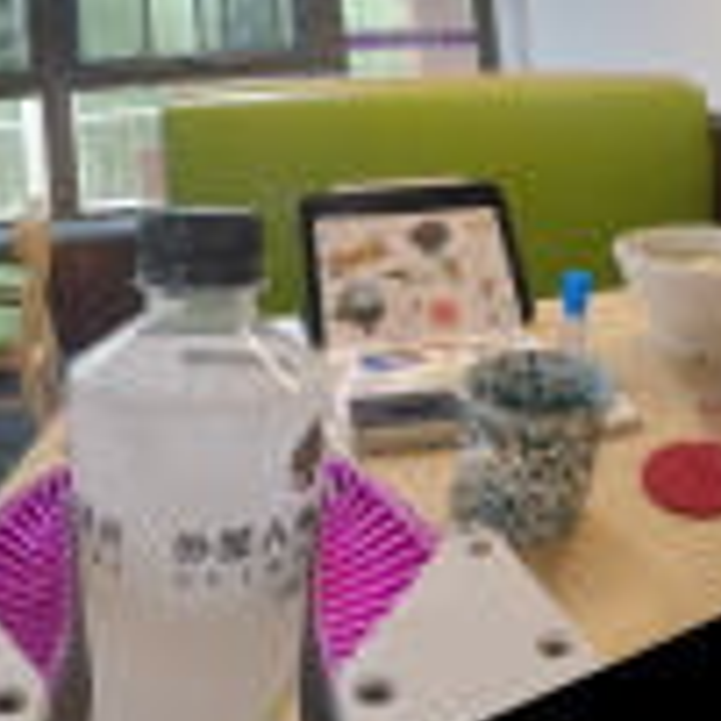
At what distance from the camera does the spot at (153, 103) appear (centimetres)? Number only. 266.8
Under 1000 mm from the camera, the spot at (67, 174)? no
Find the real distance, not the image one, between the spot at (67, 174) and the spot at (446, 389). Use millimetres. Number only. 2725
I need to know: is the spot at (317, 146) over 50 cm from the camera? yes
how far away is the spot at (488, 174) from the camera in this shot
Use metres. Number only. 1.286
